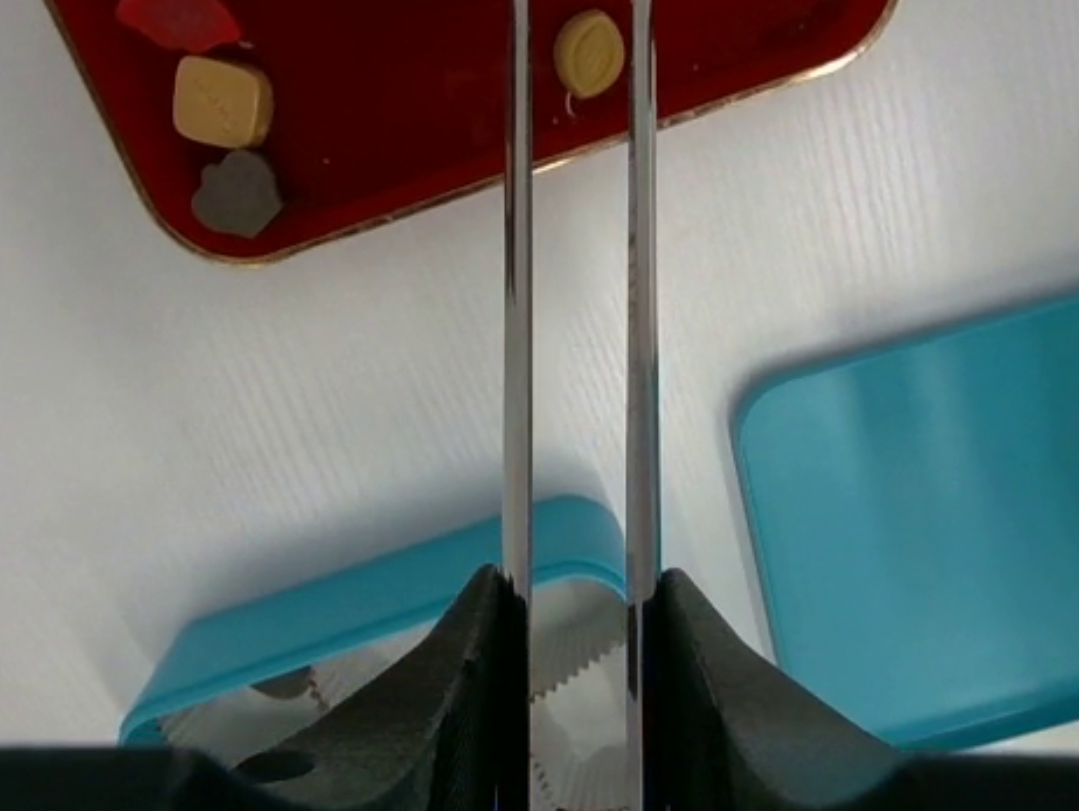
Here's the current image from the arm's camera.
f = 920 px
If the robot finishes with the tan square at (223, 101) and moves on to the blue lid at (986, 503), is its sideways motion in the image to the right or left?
Right
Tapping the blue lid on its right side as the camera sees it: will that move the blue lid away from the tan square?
No
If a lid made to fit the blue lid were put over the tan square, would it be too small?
No
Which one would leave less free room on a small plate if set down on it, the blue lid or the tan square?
The blue lid
